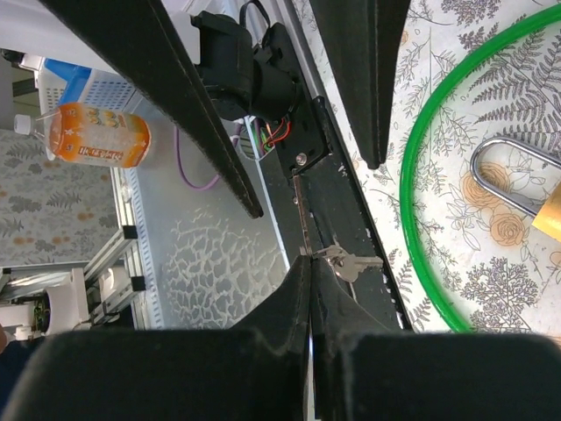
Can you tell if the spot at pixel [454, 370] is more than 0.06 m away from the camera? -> no
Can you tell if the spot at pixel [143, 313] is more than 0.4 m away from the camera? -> yes
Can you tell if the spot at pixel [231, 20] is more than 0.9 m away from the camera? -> no
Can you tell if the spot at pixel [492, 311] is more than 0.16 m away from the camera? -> yes
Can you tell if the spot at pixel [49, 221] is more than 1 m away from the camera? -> yes
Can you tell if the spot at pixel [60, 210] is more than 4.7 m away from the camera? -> no
